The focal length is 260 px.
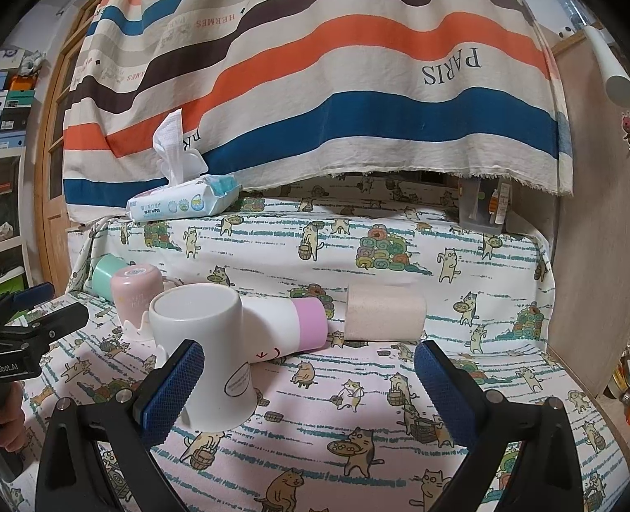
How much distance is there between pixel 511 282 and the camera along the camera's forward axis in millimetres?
309

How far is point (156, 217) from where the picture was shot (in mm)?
388

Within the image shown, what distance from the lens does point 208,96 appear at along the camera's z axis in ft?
1.285

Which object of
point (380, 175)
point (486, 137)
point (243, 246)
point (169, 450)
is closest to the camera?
point (169, 450)

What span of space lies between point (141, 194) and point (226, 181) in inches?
7.21

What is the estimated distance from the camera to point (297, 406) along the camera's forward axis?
8.12 inches

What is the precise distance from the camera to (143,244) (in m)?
0.416

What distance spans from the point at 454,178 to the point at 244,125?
41.9cm

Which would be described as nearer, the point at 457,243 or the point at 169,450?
the point at 169,450

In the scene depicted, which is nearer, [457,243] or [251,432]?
[251,432]

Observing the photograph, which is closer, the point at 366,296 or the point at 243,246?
the point at 366,296

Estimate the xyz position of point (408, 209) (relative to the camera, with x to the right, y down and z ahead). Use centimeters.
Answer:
(16.2, -8.1, 41.5)

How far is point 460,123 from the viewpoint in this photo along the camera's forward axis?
0.269 meters

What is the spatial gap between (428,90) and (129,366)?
1.833ft

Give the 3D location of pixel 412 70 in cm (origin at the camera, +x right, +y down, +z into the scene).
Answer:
(14.7, -27.9, 28.4)

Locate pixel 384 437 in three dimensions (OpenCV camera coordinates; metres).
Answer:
(0.059, 0.149, 0.165)

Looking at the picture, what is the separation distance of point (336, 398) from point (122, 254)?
1.656 feet

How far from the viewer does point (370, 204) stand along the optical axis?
1.409 ft

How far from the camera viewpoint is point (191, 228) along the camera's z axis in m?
0.381

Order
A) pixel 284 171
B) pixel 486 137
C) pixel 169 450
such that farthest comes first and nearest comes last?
pixel 284 171, pixel 486 137, pixel 169 450

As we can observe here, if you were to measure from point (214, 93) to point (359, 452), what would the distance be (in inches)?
21.99

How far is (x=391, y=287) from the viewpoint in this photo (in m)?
0.335

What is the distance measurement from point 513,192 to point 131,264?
2.526 feet
